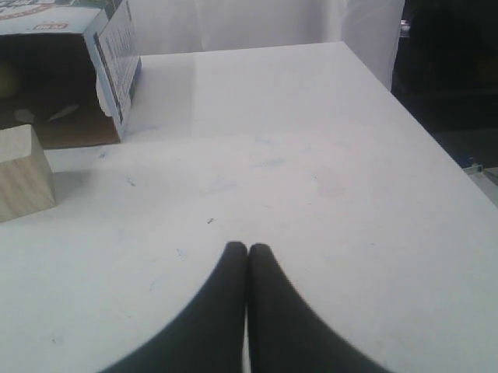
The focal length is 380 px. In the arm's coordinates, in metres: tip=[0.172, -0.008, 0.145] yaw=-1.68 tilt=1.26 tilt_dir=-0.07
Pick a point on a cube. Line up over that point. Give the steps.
Cube: pixel (23, 171)
Where the gripper would land: below the image
Gap right in the image ~ -0.214 m
Gap up in the image ~ 0.204 m
Image right, in the arm's axes = (cos(yaw), sin(yaw)) = (cos(-1.68), sin(-1.68)) = (-0.109, -0.994)
Image up, in the arm's axes = (-sin(yaw), cos(yaw)) = (0.994, -0.109)
Move = gap right * image right + gap up * image up = -0.214 * (-0.109, -0.994) + 0.204 * (0.994, -0.109) = (0.226, 0.190) m
New position = tip + move = (0.172, -0.008) + (0.226, 0.190) = (0.398, 0.182) m
Length of the move = sqrt(0.226**2 + 0.190**2) = 0.295 m
Lined up to begin with (within 0.02 m)? 0.295 >= 0.02, so no
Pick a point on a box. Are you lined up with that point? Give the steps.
Box: pixel (117, 47)
Where the gripper would land: below the image
Gap right in the image ~ -0.167 m
Gap up in the image ~ 0.398 m
Image right, in the arm's axes = (cos(yaw), sin(yaw)) = (cos(-1.68), sin(-1.68)) = (-0.109, -0.994)
Image up, in the arm's axes = (-sin(yaw), cos(yaw)) = (0.994, -0.109)
Move = gap right * image right + gap up * image up = -0.167 * (-0.109, -0.994) + 0.398 * (0.994, -0.109) = (0.414, 0.123) m
New position = tip + move = (0.172, -0.008) + (0.414, 0.123) = (0.586, 0.115) m
Length of the move = sqrt(0.414**2 + 0.123**2) = 0.432 m
Lined up (within 0.02 m)? 0.432 >= 0.02, so no
